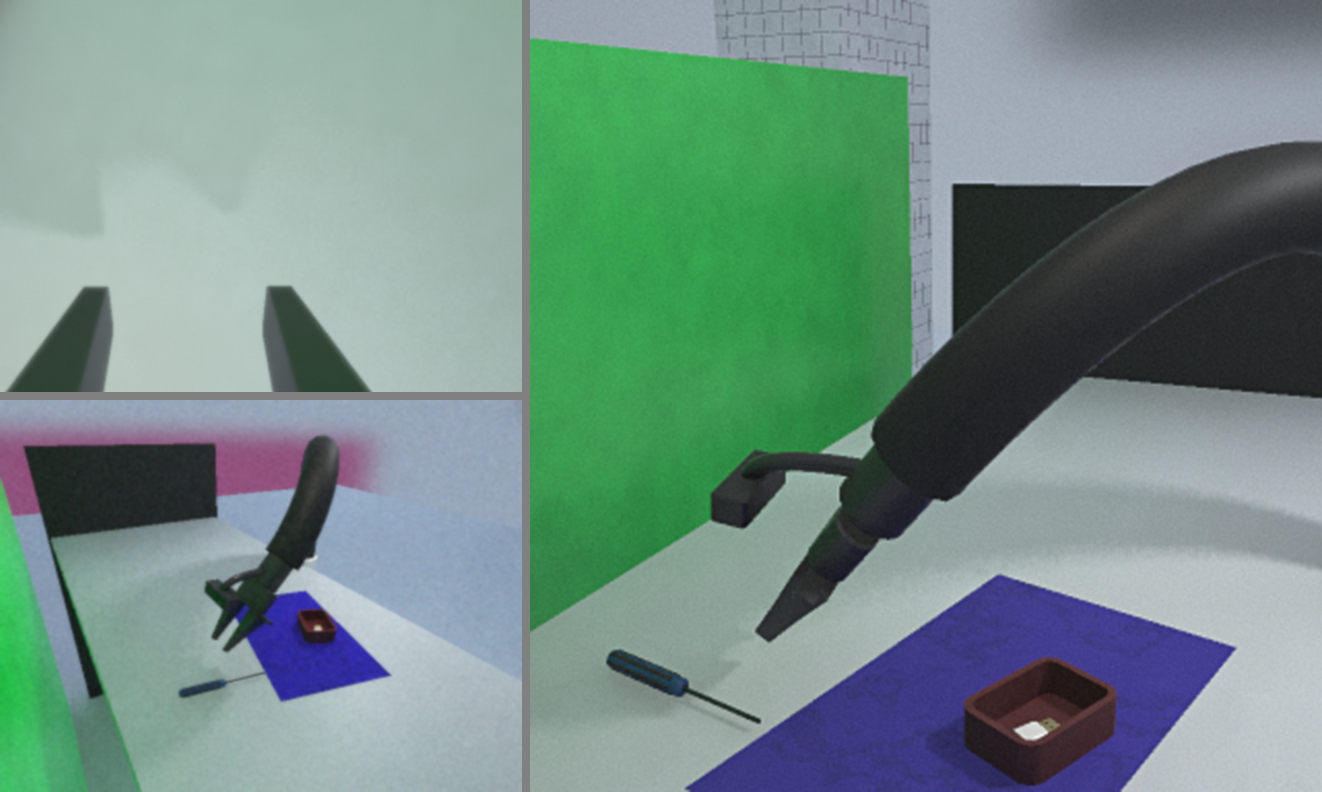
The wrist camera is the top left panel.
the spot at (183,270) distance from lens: 12.5 cm
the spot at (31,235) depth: 11.4 cm
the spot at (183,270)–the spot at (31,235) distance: 4.2 cm
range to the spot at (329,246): 14.0 cm
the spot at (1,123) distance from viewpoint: 11.6 cm
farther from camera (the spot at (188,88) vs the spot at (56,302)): The spot at (188,88)
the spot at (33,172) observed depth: 11.7 cm
